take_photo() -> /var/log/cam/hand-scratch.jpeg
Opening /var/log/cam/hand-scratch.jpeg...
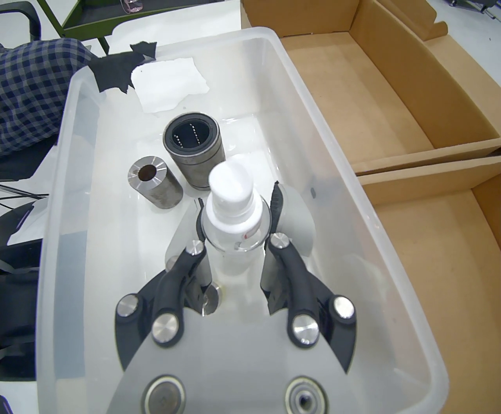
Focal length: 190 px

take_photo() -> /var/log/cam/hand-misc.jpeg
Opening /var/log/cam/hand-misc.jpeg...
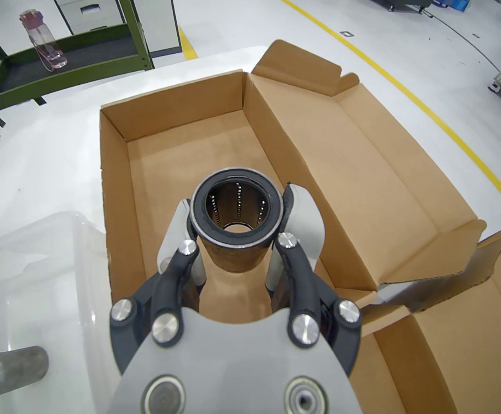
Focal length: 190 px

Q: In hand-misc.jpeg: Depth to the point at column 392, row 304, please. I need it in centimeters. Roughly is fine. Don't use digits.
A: Fifteen centimetres.
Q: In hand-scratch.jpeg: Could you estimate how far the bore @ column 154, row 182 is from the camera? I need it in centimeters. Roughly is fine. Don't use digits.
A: Seventeen centimetres.
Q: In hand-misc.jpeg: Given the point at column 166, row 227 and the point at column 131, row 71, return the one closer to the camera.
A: The point at column 166, row 227.
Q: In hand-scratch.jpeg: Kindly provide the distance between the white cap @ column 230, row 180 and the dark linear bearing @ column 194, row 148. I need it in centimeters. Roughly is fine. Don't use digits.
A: Nine centimetres.
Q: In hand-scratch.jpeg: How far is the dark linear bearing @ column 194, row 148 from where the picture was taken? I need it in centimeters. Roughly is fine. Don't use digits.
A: Sixteen centimetres.
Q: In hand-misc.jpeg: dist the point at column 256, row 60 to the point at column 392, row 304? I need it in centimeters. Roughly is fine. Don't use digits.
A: Forty-seven centimetres.
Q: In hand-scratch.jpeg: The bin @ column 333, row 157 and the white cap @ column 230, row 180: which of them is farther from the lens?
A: The bin.
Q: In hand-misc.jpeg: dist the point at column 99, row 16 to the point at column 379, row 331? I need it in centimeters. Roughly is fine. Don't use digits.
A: Two hundred six centimetres.
